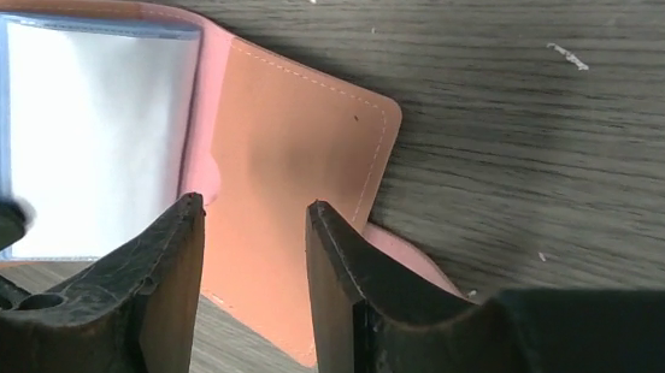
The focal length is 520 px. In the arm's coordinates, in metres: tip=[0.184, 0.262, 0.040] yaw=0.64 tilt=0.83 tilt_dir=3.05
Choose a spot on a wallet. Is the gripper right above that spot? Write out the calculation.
Wallet: at (292, 130)
Spot straight below the gripper: (295, 186)
Gap right in the image ≈ -0.003 m
Gap up in the image ≈ 0.018 m
Image right, in the arm's axes = (cos(yaw), sin(yaw)) = (cos(0.64), sin(0.64)) = (0.802, 0.597)
Image up, in the arm's axes = (-sin(yaw), cos(yaw)) = (-0.597, 0.802)
Move = gap right × image right + gap up × image up = -0.003 × (0.802, 0.597) + 0.018 × (-0.597, 0.802) = (-0.013, 0.013) m
Target = tip + move = (0.184, 0.262) + (-0.013, 0.013) = (0.171, 0.275) m
Distance to move = √((-0.013)² + 0.013²) = 0.018 m
Lined up (within 0.02 m)? 0.018 < 0.02, so yes
